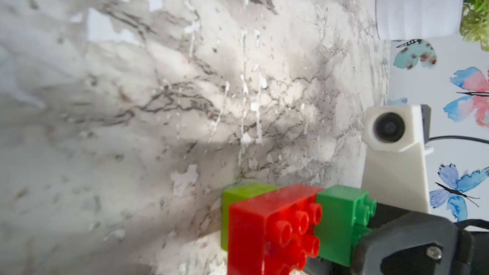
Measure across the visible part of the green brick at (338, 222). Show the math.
True size ~ 2.4 cm
Opposite edges: (321, 218), (369, 231)
Size in the image = sqrt((369 - 321)**2 + (231 - 218)**2) = 50 px
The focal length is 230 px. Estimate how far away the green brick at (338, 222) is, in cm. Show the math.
Distance from the camera = focal length * true size / size in the image = 230 * 2.4 / 50 = 11.0 cm
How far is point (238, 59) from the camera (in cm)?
13.0
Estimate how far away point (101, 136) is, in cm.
7.8
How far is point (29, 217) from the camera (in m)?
0.064
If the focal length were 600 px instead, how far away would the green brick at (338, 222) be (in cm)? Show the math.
Distance from the camera = focal length * true size / size in the image = 600 * 2.4 / 50 = 28.8 cm
